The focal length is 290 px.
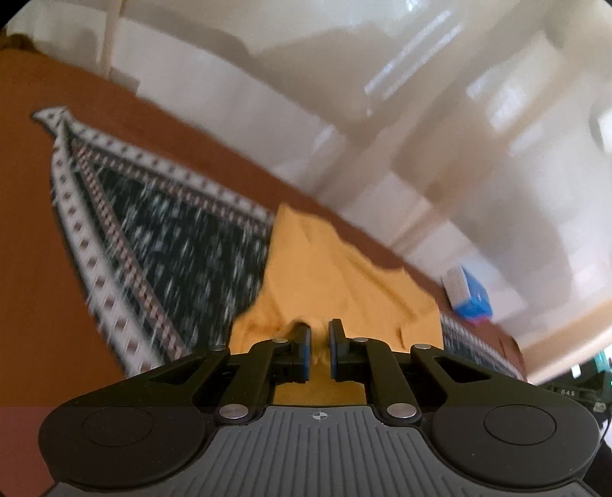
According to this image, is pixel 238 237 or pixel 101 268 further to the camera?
pixel 238 237

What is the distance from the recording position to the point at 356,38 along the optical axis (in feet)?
0.882

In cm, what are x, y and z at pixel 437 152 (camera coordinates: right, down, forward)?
(18.9, -16.5, 39.0)

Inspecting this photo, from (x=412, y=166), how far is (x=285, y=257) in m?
0.255

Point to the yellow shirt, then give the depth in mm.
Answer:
(337, 275), 380 mm

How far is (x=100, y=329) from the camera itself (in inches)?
6.98

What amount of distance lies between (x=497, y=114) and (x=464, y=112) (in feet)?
0.179

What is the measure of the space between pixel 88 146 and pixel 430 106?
1.471 feet

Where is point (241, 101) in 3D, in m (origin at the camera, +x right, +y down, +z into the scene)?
(-0.107, -0.228, 0.356)

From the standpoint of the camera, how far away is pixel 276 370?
8.8 centimetres

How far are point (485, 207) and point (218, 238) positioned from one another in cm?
46.0

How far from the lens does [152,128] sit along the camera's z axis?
1.050 ft

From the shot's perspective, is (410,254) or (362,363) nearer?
(362,363)

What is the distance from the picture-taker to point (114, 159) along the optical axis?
0.256 m

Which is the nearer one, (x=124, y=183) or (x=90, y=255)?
(x=90, y=255)

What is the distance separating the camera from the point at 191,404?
2.34 inches

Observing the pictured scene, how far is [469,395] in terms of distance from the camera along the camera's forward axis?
60mm

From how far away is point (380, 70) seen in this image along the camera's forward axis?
0.303m
